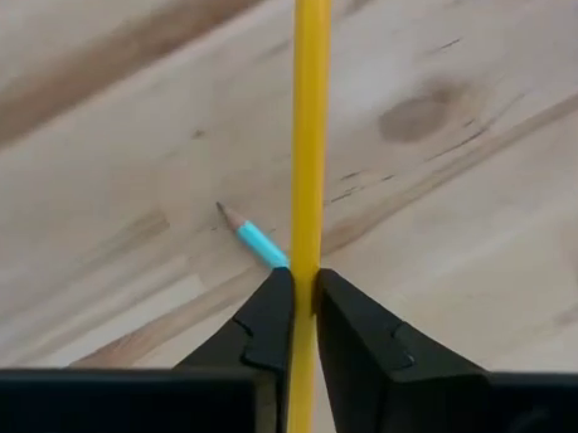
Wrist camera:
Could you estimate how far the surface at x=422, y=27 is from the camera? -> 15.8 cm
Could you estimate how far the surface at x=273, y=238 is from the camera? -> 16.5 cm
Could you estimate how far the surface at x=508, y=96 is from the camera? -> 16.7 cm
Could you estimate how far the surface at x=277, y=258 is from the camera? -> 16.4 cm
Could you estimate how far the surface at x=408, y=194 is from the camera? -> 16.9 cm
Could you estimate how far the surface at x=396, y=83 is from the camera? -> 16.0 cm
